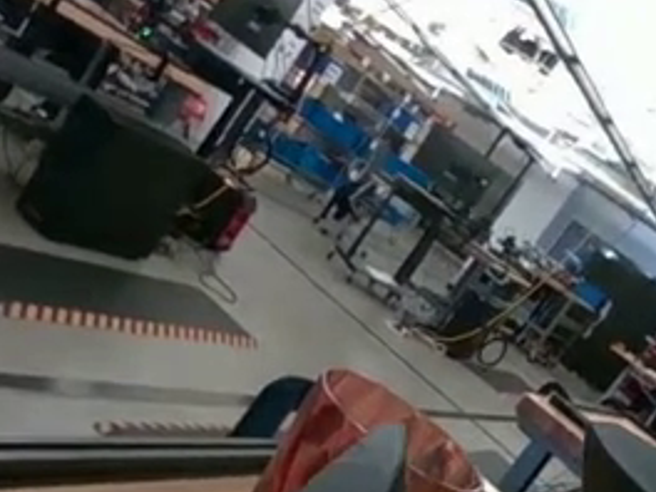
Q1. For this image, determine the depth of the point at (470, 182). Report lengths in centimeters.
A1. I'd say 575.7 cm.

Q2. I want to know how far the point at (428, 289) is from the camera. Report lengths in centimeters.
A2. Around 588.9 cm.

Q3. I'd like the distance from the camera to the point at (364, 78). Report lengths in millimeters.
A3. It's about 5831 mm away.

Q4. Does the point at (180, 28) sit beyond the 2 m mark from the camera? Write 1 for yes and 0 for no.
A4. 1

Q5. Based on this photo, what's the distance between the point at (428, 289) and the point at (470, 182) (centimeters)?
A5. Close to 83.3 cm.

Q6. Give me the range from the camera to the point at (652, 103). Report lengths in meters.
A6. Roughly 5.240 m.

